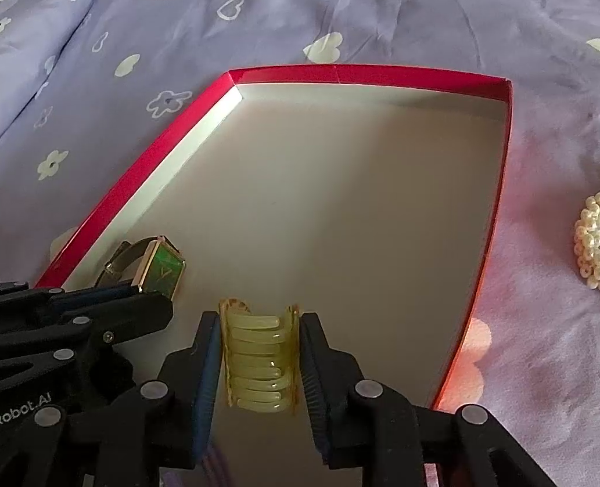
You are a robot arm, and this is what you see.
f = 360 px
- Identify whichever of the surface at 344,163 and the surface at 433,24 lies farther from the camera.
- The surface at 433,24, I'd say.
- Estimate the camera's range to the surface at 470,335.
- Roughly 12.3 centimeters.
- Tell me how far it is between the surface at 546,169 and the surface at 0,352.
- I get 24.7 centimeters.
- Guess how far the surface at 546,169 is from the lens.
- Around 15.0 centimeters.
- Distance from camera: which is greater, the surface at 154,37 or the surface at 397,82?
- Looks like the surface at 154,37.
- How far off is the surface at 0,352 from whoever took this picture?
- Around 8.4 centimeters.
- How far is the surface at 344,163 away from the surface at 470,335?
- ~11.2 centimeters
